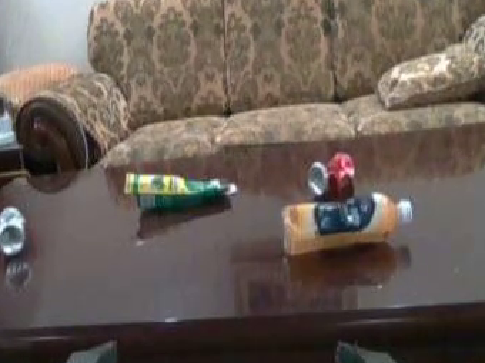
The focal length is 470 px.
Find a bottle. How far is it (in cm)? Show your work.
Location: (365, 218)
Endpoints: (284, 231), (413, 212)
Size in pixels = sqrt((413 - 284)^2 + (231 - 212)^2) = 130 px
Physical size ≈ 22.0 cm
Distance = focal length * physical size / size in pixels = 470 * 22.0 / 130 = 79.5 cm
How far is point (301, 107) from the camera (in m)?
2.185
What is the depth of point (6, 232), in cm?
100.5
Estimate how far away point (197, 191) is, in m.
1.090
